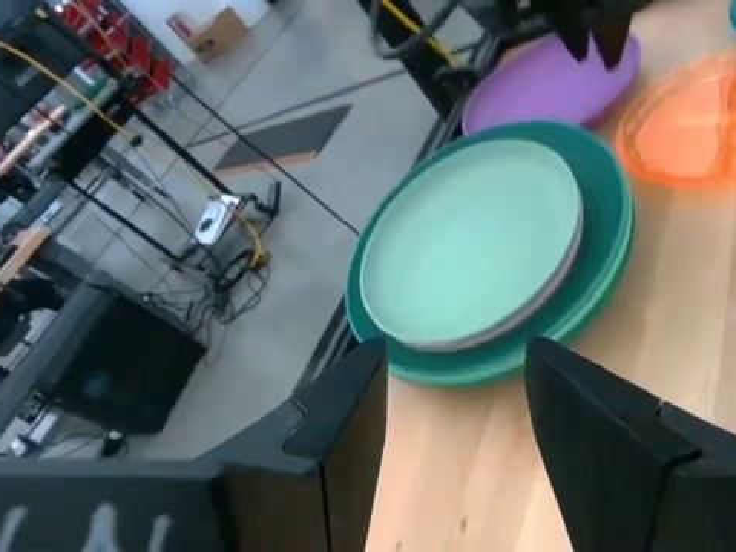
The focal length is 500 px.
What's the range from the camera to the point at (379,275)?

About 45 cm.

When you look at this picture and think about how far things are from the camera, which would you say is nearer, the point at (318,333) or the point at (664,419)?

The point at (664,419).

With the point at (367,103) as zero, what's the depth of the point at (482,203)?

About -267 cm.

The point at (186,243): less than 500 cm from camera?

Yep.

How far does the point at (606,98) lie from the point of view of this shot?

About 47 cm.

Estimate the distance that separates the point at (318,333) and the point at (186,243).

About 155 cm.

